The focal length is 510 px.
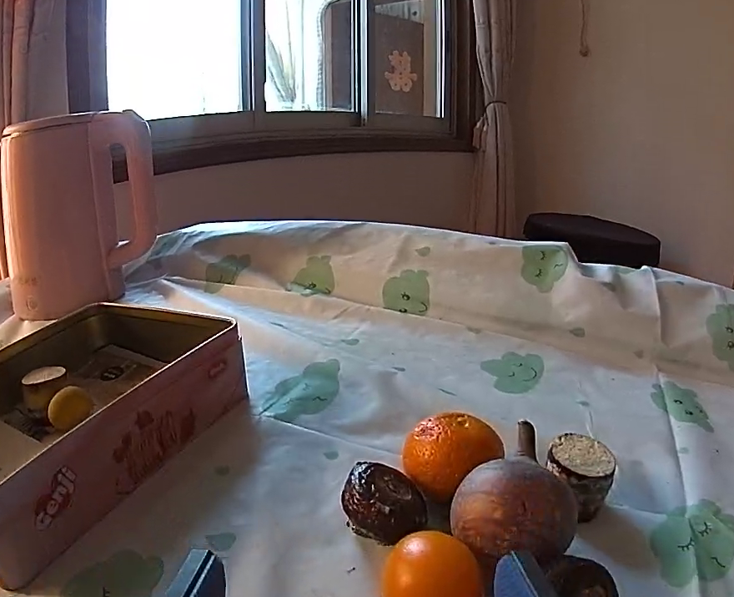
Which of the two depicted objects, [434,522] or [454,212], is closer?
[434,522]

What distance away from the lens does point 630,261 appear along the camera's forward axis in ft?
6.031

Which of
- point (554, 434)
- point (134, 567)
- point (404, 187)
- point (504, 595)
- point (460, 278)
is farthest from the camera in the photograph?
point (404, 187)

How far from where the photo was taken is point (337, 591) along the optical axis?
16.8 centimetres

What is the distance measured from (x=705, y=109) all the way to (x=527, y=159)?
3.198 ft

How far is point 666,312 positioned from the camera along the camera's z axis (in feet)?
1.236

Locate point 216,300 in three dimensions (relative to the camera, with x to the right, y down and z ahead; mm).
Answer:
(-138, -2, 461)

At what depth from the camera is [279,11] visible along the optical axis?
5.141ft

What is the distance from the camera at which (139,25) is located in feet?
3.953

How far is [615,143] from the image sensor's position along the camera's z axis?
221.1 cm

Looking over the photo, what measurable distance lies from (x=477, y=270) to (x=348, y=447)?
0.239 meters

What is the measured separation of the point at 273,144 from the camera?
1547 mm

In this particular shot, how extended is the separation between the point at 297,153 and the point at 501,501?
5.204 feet

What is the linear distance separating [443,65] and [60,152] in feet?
6.950

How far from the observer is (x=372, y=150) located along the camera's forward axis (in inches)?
74.28

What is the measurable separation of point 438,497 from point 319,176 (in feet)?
5.280

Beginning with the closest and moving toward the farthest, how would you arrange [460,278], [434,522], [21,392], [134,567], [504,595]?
[504,595] < [134,567] < [434,522] < [21,392] < [460,278]

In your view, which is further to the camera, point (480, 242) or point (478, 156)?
point (478, 156)

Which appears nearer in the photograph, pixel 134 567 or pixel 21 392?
pixel 134 567

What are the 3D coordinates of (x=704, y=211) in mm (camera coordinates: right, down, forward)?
(1538, -498, 1993)

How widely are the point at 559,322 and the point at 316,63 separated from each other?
1.667 m

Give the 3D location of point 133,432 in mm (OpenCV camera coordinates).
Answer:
(-113, 60, 223)

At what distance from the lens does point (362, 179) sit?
187.9cm
